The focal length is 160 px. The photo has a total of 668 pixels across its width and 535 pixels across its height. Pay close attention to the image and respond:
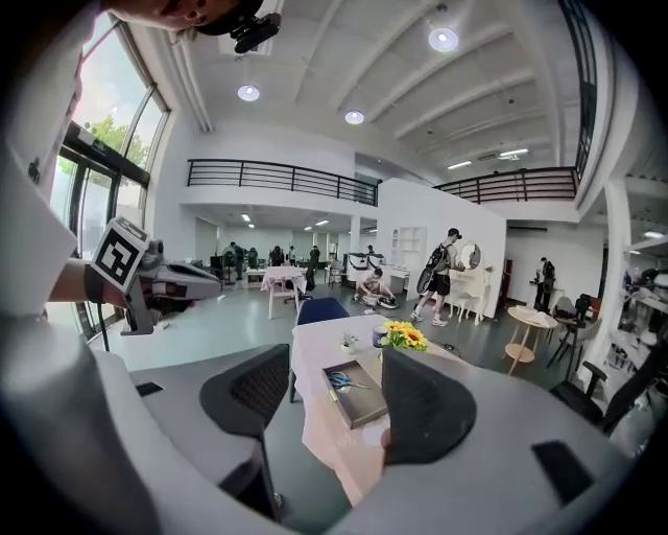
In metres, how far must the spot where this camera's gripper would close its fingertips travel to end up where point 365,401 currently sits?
0.481

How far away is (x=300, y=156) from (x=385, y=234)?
3.747m

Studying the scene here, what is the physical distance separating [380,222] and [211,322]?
536.7 cm

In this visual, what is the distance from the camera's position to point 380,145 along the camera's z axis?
5231mm

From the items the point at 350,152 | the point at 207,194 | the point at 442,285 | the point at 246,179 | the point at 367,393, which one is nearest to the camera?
the point at 367,393

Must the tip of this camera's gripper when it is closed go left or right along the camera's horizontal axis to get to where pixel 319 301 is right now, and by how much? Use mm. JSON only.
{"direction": "left", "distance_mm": 106}

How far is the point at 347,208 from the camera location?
4.912 m

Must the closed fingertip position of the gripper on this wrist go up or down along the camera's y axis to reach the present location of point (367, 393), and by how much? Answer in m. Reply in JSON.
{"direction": "down", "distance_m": 0.357}

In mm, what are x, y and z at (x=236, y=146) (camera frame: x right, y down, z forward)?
(-2891, -3587, 3486)

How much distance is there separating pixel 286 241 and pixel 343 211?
4.267 metres

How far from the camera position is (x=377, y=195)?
17.762 feet

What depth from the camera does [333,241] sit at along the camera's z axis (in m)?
9.038

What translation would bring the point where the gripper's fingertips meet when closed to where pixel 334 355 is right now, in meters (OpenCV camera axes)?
(0.004, 0.328, 0.538)

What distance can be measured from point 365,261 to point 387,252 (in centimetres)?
88.9

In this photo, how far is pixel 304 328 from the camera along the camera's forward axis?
86.6cm

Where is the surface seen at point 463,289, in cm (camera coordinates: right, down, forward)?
(260.3, 41.9, 266.3)

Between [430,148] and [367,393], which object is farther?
[430,148]

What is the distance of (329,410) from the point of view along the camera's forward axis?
0.376m

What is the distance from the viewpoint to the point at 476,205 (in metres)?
2.544

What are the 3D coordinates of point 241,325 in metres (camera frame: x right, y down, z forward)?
(-1.442, 0.867, 2.154)

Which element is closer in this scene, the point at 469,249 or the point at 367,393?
the point at 367,393

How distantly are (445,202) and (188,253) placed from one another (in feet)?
23.397

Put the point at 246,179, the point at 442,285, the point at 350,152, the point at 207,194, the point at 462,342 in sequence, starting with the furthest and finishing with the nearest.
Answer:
the point at 350,152 > the point at 246,179 > the point at 207,194 > the point at 442,285 > the point at 462,342

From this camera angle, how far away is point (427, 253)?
3735 mm

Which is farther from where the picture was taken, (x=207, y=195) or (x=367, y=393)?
(x=207, y=195)

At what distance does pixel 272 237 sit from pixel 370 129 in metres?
6.657

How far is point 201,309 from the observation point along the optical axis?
2.432 metres
